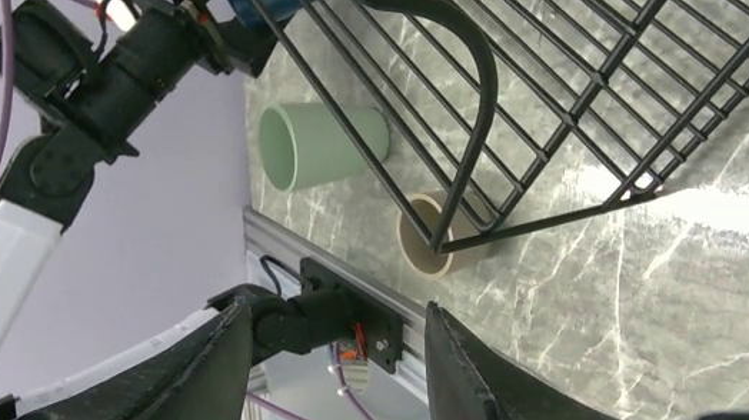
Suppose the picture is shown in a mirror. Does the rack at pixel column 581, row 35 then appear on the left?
yes
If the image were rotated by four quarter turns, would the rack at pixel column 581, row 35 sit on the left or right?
right
